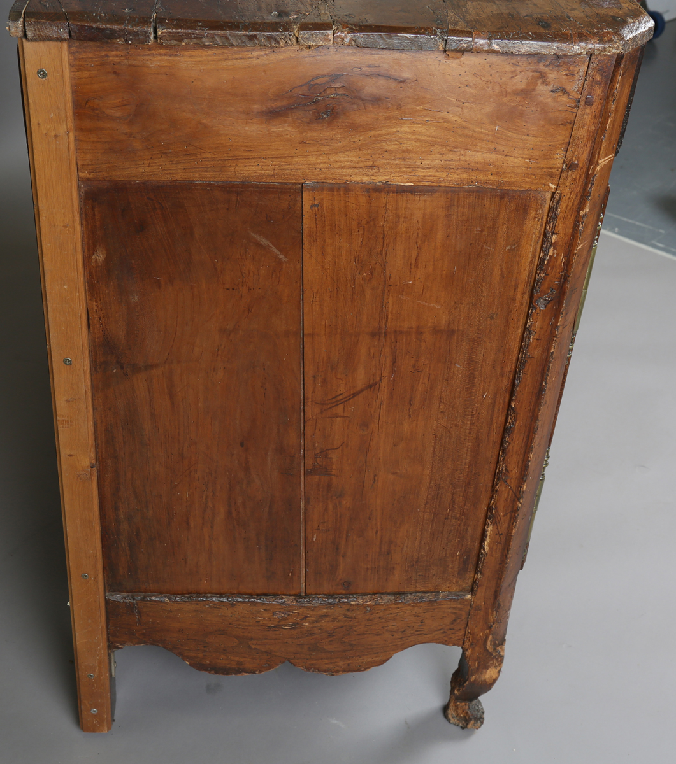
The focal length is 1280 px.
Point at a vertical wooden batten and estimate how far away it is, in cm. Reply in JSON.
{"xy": [67, 366], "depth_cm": 151.9}
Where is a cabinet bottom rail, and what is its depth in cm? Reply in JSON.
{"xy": [287, 629], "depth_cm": 173.6}
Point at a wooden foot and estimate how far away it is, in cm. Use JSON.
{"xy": [472, 687], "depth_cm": 183.1}
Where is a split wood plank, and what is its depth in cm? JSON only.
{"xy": [198, 384], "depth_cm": 154.8}
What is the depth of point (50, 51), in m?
1.347
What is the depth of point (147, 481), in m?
1.618
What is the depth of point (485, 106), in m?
1.386
